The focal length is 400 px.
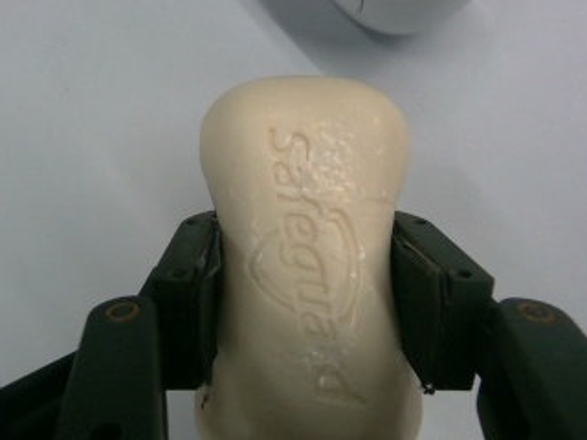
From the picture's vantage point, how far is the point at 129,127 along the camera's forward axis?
0.627 feet

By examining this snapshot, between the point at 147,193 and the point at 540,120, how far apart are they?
0.198m

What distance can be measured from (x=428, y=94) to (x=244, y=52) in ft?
0.314

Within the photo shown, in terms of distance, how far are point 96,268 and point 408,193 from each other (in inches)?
5.88

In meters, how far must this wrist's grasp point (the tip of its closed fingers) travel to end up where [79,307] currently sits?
0.118

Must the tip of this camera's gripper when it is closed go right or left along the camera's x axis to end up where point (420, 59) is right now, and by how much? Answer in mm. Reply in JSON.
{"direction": "right", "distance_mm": 64}

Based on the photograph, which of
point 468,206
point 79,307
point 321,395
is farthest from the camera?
point 468,206

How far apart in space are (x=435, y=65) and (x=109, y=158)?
171mm

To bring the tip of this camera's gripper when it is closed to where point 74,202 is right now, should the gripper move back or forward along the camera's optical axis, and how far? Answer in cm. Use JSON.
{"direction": "forward", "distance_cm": 6.9}

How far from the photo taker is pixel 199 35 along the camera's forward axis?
204 mm

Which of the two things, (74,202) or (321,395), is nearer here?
(321,395)

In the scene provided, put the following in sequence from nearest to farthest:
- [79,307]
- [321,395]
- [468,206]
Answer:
[321,395], [79,307], [468,206]

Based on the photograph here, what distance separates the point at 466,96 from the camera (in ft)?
0.679

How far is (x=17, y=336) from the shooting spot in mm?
167

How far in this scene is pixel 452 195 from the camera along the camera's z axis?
0.195 metres

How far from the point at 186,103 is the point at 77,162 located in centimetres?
6.0

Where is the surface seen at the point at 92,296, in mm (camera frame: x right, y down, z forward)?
(-90, 34, 173)

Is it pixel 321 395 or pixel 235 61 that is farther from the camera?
pixel 235 61

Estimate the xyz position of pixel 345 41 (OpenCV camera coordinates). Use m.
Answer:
(0.027, -0.093, 0.209)

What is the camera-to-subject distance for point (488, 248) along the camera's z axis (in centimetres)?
19.1

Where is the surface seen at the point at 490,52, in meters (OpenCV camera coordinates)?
(0.102, -0.088, 0.213)

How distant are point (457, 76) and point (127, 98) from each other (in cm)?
16.8

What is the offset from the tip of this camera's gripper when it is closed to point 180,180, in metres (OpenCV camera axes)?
(-0.056, -0.025, 0.074)

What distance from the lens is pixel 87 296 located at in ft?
0.567

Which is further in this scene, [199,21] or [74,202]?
[199,21]

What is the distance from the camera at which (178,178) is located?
0.187 m

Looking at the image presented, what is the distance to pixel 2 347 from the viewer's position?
16.5cm
